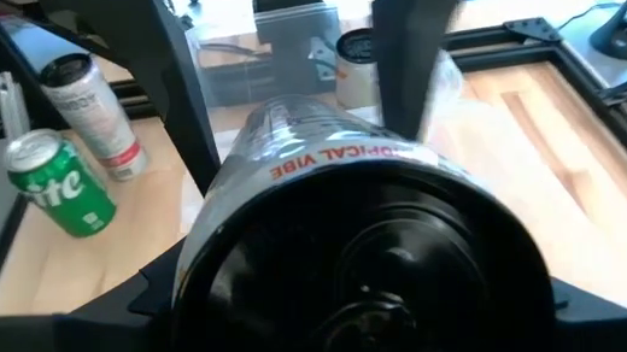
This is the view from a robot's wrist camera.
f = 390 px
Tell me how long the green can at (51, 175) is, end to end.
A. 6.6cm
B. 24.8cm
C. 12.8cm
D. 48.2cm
C. 12.8cm
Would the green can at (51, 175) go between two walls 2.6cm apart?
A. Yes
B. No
B. No
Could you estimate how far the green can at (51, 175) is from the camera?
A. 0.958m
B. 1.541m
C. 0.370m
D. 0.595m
C. 0.370m
